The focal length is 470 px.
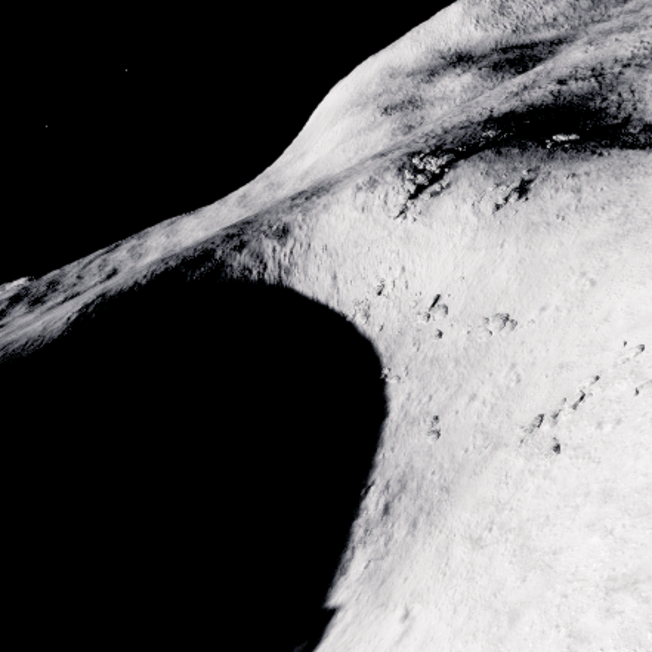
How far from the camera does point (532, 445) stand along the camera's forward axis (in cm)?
1919

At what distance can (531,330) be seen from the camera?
31.2 m

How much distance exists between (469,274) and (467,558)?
3362cm

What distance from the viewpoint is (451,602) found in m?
12.8

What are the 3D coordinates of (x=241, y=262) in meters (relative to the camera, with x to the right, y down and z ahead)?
(-11.42, -8.58, 69.79)

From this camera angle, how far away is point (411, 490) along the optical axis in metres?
25.5

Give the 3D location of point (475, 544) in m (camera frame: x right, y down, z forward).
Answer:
(5.38, 7.83, 15.70)

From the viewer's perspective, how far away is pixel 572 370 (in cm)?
2235

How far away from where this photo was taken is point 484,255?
45178 mm

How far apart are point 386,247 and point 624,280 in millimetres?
32992

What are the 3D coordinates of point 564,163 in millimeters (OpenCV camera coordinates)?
(24045, -16130, 47593)

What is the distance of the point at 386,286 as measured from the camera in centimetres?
5375

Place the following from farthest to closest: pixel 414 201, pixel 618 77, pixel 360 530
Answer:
pixel 618 77
pixel 414 201
pixel 360 530

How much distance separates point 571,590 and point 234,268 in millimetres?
65150

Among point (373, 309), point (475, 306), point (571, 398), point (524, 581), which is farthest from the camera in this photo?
point (373, 309)

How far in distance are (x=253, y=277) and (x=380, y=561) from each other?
168 feet

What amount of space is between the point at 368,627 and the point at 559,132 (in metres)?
58.1

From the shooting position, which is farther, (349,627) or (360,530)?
(360,530)

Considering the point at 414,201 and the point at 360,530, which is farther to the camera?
the point at 414,201

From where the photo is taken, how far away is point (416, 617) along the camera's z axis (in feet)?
45.5

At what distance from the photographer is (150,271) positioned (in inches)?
3059

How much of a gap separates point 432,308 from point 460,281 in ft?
11.9
